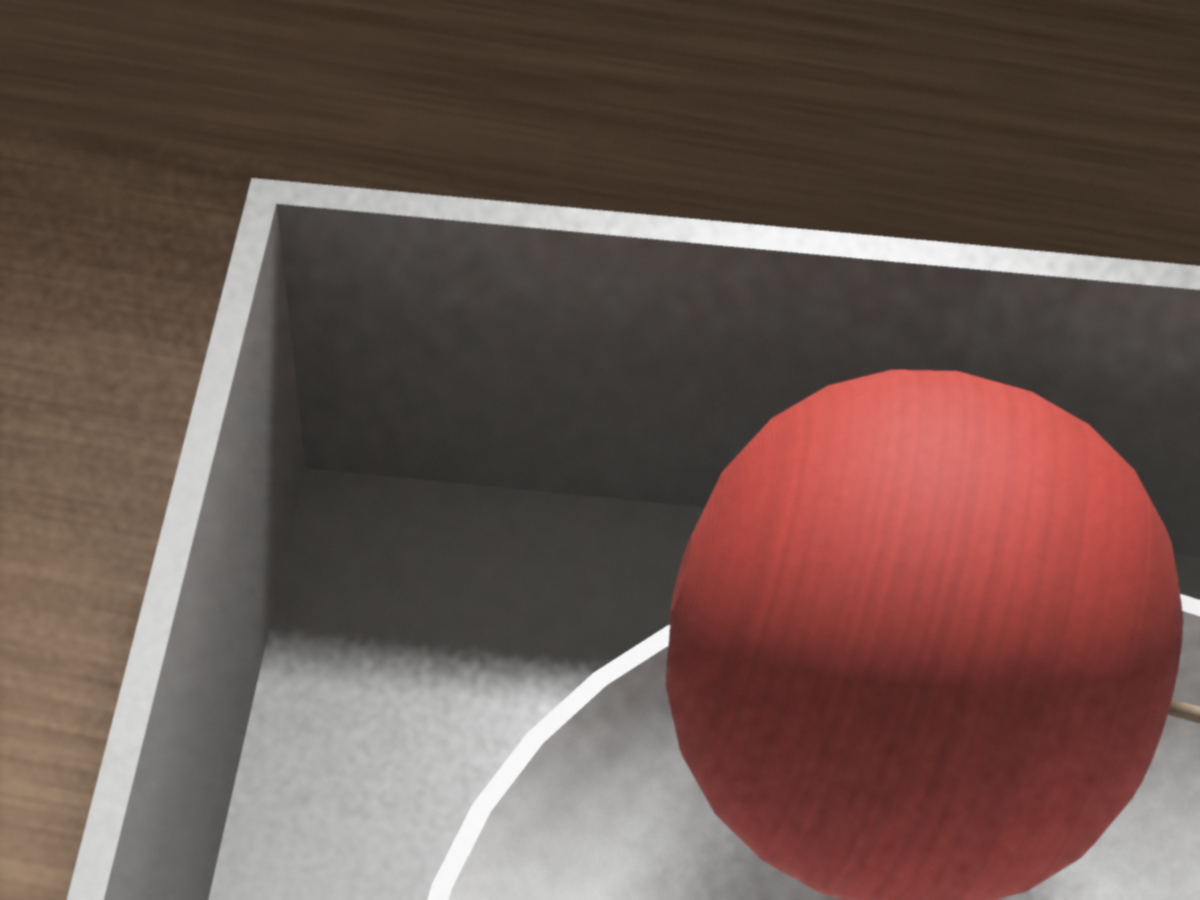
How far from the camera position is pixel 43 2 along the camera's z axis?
67.7cm

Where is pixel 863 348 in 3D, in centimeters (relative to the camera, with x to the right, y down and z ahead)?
(4.5, -1.7, 55.1)

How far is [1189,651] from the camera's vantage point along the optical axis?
52.6 cm

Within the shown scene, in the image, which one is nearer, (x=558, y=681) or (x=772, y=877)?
(x=772, y=877)

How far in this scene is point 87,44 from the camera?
66.9cm

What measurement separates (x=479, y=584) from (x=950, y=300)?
4.04 inches

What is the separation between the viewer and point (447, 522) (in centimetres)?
59.0

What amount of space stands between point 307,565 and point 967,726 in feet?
0.560

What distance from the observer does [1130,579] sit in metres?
0.460

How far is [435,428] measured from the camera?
583 mm

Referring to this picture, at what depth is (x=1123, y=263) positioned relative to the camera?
1.749ft

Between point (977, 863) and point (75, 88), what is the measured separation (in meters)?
0.288

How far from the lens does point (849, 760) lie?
453 mm

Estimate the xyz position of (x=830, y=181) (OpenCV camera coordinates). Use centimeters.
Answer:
(4.6, -5.4, 64.6)

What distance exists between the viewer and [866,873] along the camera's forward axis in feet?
1.528

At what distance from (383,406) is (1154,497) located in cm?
13.8

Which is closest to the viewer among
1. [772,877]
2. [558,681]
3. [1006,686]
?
[1006,686]

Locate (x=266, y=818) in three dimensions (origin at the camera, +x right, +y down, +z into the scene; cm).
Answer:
(-5.7, 6.3, 55.1)

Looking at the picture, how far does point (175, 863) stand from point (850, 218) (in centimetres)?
20.7

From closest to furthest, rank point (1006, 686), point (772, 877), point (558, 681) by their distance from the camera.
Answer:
1. point (1006, 686)
2. point (772, 877)
3. point (558, 681)

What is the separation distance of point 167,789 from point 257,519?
0.069m

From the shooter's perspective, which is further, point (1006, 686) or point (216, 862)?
point (216, 862)

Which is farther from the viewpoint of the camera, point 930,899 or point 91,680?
point 91,680
